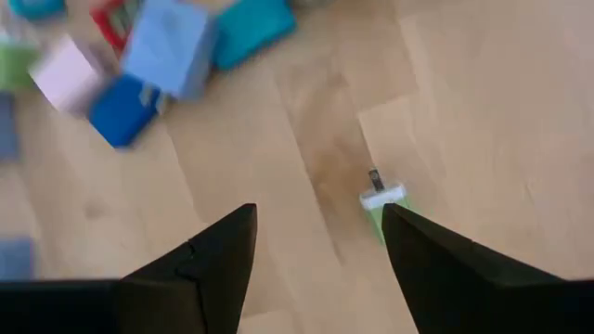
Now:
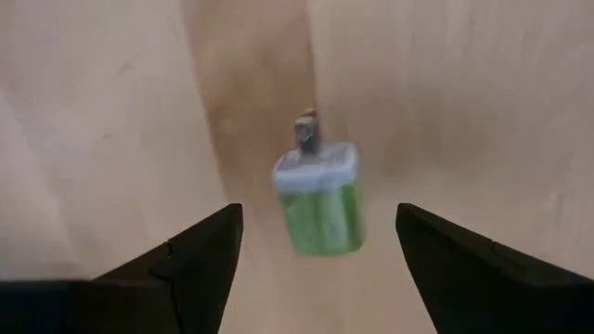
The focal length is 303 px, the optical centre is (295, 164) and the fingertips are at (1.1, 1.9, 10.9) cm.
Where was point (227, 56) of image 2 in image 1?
[319, 145]
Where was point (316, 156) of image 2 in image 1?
[382, 189]
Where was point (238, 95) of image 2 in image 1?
[329, 167]
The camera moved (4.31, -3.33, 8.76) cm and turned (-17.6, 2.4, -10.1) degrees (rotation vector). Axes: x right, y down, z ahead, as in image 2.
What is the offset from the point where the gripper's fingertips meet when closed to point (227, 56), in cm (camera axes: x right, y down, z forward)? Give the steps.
Match in image 1: (319, 145)
Lens distortion: small
With the camera's turn undone = (319, 145) rotated by (17.6, -2.4, 10.1) degrees = (319, 51)
Shift in x = 319 - 227 = 92 px
Pixels from centre = 319 - 295 = 24 px
Depth = (focal length * move right - pixels from centre * move ahead) / shift = (303 * 4.31 - 24 * 8.76) / 92 = (1305.93 - 210.24) / 92 = 1095.69 / 92 = 11.9 cm
Right of the camera = (x - centre x) * depth / focal length = (227 - 295) * 11.9 / 303 = -2.7 cm
Down from the camera = (y - centre y) * depth / focal length = (56 - 164) * 11.9 / 303 = -4.2 cm
Offset = (right, down, depth) - fingertips = (-2.7, -4.2, 11.9) - (1.1, 1.9, 10.9) = (-3.8, -6.1, 1.0) cm
Between the fingers? no
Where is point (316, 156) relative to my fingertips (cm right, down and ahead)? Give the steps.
Match in image 1: (382, 189)
Lens distortion: small
With the camera's turn undone = (382, 189) rotated by (17.6, -2.4, 10.1) degrees = (372, 109)
Shift in x = 372 - 316 = 56 px
Pixels from centre = 372 - 295 = 77 px
Depth = (focal length * move right - pixels from centre * move ahead) / shift = (303 * 4.31 - 77 * 8.76) / 56 = (1305.93 - 674.52) / 56 = 631.41 / 56 = 11.3 cm
Right of the camera = (x - centre x) * depth / focal length = (316 - 295) * 11.3 / 303 = 0.8 cm
Down from the camera = (y - centre y) * depth / focal length = (156 - 164) * 11.3 / 303 = -0.3 cm
Offset = (right, down, depth) - fingertips = (0.8, -0.3, 11.3) - (1.1, 1.9, 10.9) = (-0.3, -2.2, 0.4) cm
Between the fingers? no
